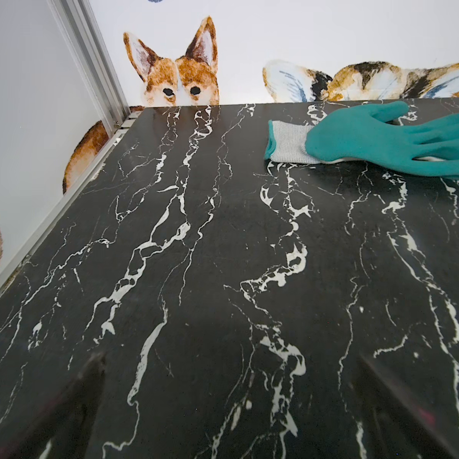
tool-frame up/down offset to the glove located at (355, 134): 4.6 cm up
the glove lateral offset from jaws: 12.8 cm to the right
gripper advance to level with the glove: 21.3 cm
